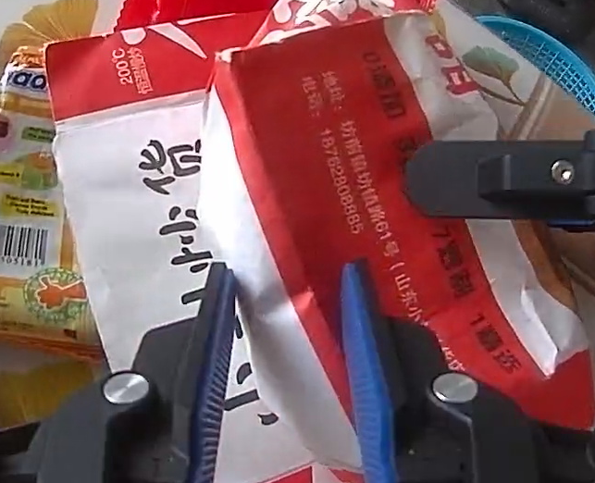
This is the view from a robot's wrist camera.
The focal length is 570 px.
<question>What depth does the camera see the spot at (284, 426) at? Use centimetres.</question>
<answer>13 centimetres</answer>
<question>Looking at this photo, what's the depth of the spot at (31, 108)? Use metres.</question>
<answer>0.15 metres</answer>
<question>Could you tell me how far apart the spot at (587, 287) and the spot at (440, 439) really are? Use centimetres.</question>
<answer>13 centimetres</answer>
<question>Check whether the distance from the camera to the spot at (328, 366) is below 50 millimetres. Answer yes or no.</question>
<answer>no</answer>
